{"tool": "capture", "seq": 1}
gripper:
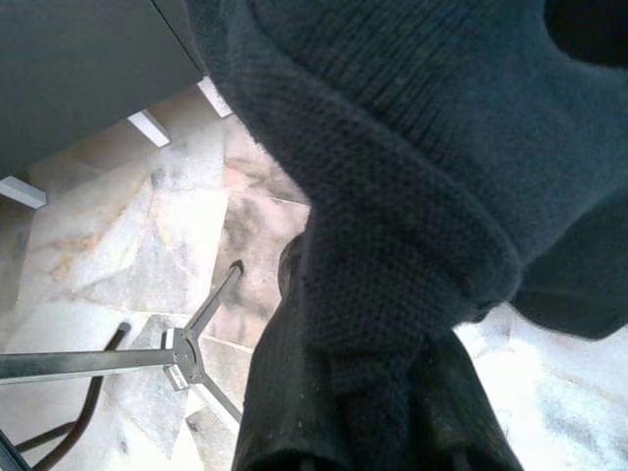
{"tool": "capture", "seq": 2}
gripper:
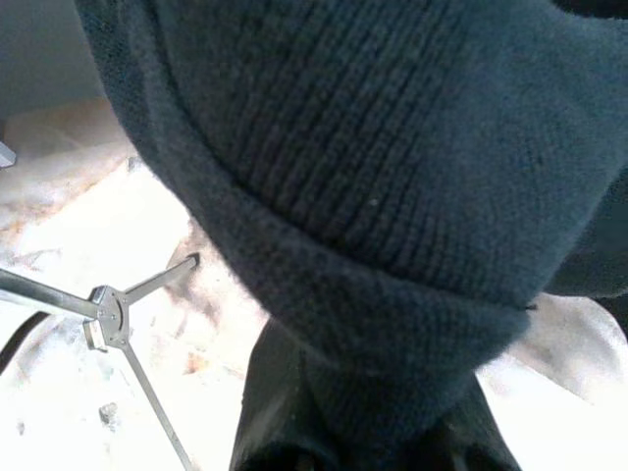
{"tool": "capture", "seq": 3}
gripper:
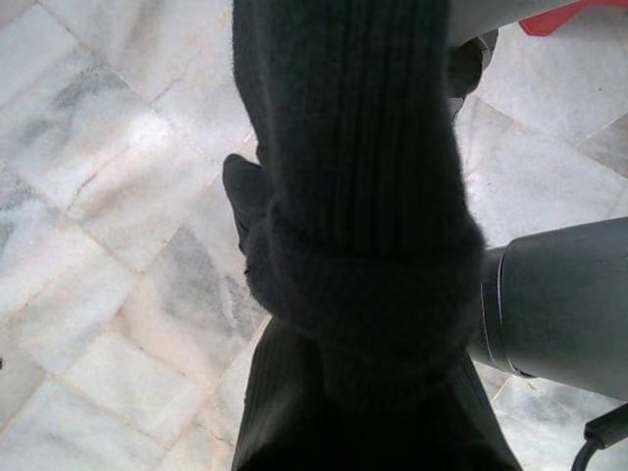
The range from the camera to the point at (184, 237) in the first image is 86.5 centimetres.
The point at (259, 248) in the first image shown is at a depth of 81.0 centimetres.
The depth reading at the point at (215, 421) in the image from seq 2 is 62.7 centimetres.
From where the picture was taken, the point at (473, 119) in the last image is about 73.0 centimetres away.
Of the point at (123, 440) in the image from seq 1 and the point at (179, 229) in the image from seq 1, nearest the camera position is the point at (123, 440) in the image from seq 1.
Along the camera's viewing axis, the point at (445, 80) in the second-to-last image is 5.4 centimetres out.
